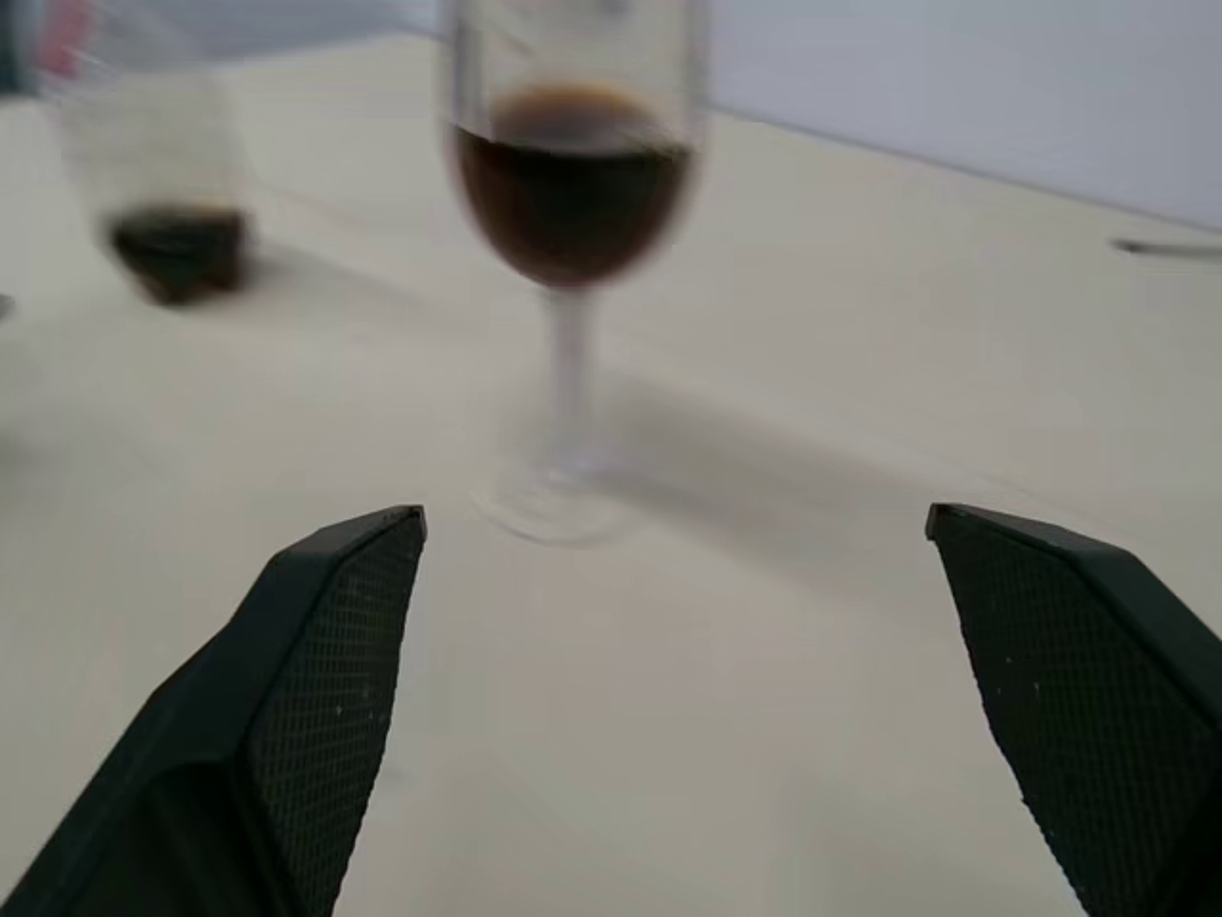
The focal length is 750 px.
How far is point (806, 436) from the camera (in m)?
0.33
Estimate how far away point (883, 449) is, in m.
0.32
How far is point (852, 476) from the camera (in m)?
0.31
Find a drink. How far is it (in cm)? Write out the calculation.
Location: (184, 253)
Endpoints: (177, 205), (177, 302)
Apparent size = 302 − 205 = 97 px
Physical size ≈ 4.7 cm
Depth = focal length × physical size / apparent size = 750 × 4.7 / 97 = 36.3 cm
